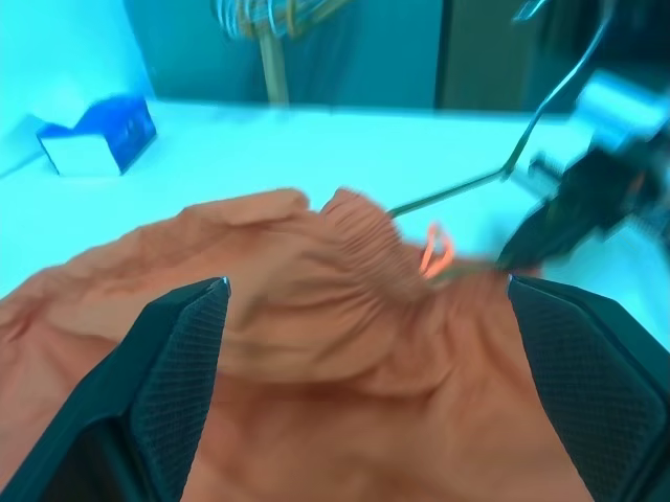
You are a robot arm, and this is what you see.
Question: Tell me the distance from the viewpoint to the spot at pixel 588,214. Tell me briefly.
Answer: 26.6 centimeters.

Question: Is the spot at pixel 99,113 in front of the spot at pixel 149,473, as seen from the camera?
Answer: no

Question: the depth at the spot at pixel 13,402? Tell me briefly.
Answer: Maybe 24.4 centimeters.

Question: For the log: distance between the spot at pixel 588,214 and the spot at pixel 174,341? Tell me briefly.
Answer: 27.7 centimeters

